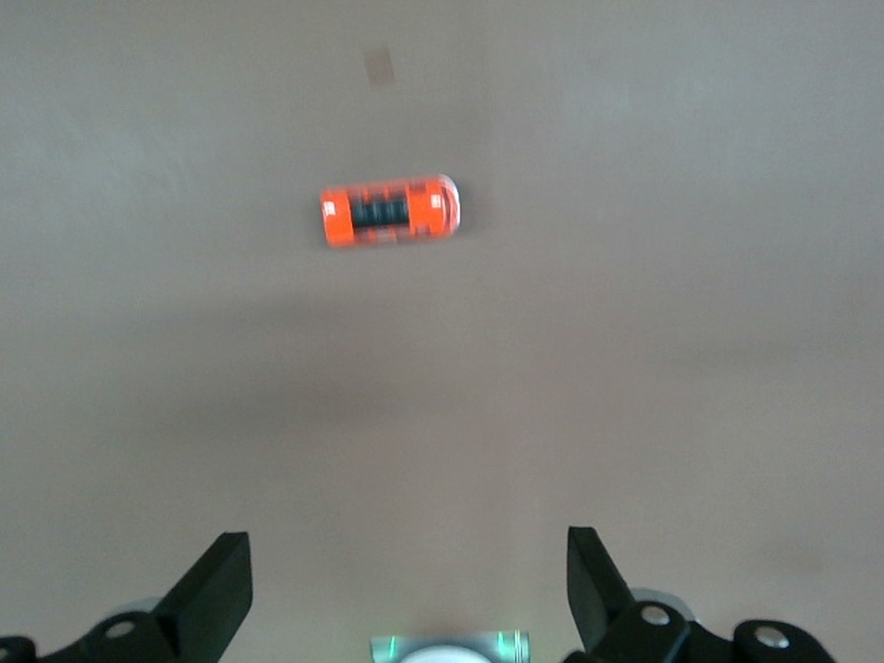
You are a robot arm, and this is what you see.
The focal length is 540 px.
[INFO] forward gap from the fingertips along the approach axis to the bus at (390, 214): 12 in
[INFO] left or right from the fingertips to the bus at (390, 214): left
